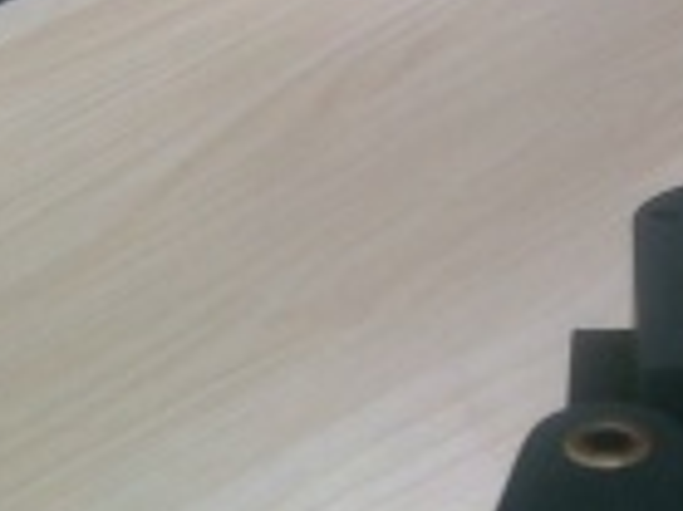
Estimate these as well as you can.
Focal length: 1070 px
Tell me the distance from the viewpoint to pixel (90, 321). Give it in m. Use a full sentence. The camera is separated from pixel (90, 321) by 0.383 m.
Tell me the distance from the viewpoint to pixel (130, 46). Give it in m. Use a full sentence. The camera is separated from pixel (130, 46) by 0.428 m.
Tell me the distance from the viewpoint to pixel (400, 479). Give it in m. Use a full sentence. The camera is separated from pixel (400, 479) by 0.333 m.
Tell me the distance from the viewpoint to pixel (611, 312). Give it in m. Use a full sentence. The camera is separated from pixel (611, 312) by 0.338 m.
